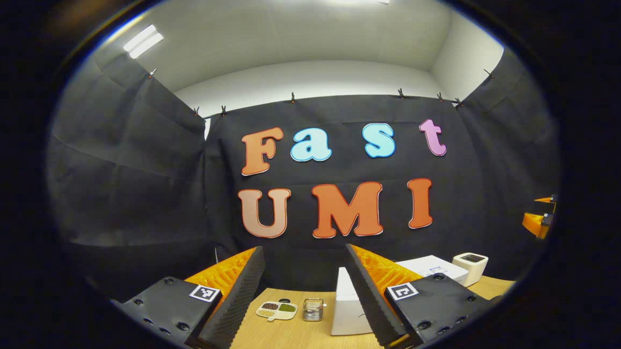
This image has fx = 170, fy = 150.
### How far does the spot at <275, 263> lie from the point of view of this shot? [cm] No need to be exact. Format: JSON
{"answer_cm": 83}

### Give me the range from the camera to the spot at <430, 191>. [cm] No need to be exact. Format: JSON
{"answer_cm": 79}

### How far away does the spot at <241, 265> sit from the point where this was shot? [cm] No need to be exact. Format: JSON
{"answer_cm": 11}

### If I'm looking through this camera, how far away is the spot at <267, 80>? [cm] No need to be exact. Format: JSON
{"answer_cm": 176}

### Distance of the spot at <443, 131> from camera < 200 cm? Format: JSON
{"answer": true}

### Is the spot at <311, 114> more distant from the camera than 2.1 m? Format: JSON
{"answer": false}

